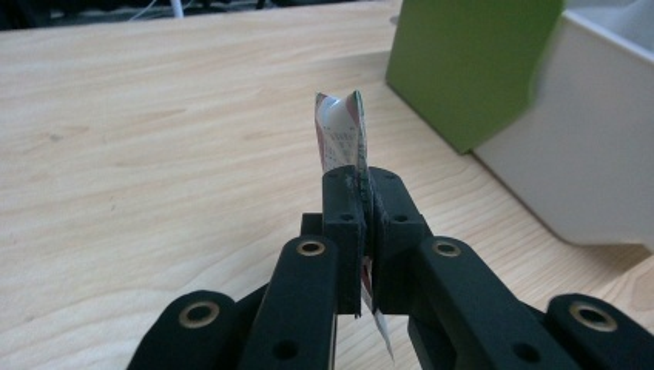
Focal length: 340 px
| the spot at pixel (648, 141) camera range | 6.3 in |
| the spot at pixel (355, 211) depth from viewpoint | 3.3 in |
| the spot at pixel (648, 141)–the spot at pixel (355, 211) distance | 6.6 in |
